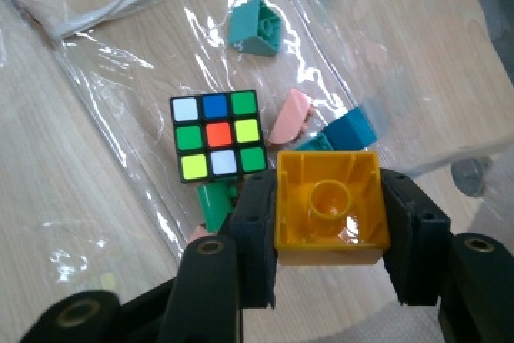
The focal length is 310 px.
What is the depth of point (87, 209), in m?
0.231
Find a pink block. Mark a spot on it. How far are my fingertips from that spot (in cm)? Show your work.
Where the fingertips would meet: pixel (325, 189), depth ≈ 11.2 cm
Pink block: pixel (289, 115), depth ≈ 23.6 cm
Forward = object depth − fingertip depth = 23.6 − 11.2 = 12.4 cm
Right of the fingertips ≈ -1.8 cm
Down from the fingertips ≈ -4.9 cm
Straight-line distance = √(forward² + right² + down²) = √(12.4² + (-1.8)² + (-4.9)²) = 13.5 cm
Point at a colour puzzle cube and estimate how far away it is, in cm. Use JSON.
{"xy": [219, 135], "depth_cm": 19.9}
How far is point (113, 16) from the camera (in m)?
0.245
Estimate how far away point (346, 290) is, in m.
0.265
